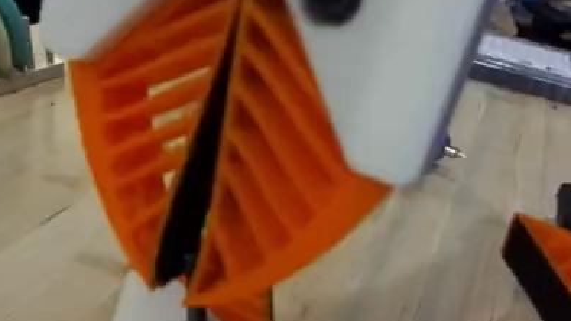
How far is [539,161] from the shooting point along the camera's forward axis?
2.064 feet

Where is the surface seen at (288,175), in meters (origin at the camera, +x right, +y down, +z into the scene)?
(0.001, 0.004, 0.123)

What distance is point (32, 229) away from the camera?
394 mm

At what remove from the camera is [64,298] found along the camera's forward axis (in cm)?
34.2

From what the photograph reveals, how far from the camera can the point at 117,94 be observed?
0.442 ft

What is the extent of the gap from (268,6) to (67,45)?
0.179ft

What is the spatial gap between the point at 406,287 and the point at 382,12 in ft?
1.118

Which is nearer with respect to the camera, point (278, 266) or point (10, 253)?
point (278, 266)

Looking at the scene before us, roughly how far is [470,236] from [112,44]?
1.374ft

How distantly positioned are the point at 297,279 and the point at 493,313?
152 mm

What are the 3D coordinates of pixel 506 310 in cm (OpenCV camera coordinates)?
(17.0, 11.5, 40.4)

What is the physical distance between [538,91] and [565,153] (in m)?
0.213

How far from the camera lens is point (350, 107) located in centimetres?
10.6

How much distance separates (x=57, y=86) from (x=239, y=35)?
0.539m

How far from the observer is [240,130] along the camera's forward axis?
127 millimetres

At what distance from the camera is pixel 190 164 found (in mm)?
135

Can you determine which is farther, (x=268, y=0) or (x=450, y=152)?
(x=450, y=152)

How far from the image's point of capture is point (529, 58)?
0.904 meters

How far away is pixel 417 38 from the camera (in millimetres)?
100

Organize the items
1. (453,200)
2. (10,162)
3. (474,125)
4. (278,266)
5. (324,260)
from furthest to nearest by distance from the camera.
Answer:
(474,125) > (453,200) > (10,162) > (324,260) > (278,266)

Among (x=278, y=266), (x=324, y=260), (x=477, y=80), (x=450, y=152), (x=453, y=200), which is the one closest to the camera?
(x=278, y=266)

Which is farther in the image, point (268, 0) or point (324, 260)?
point (324, 260)

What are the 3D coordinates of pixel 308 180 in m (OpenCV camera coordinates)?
(0.005, 0.005, 0.119)
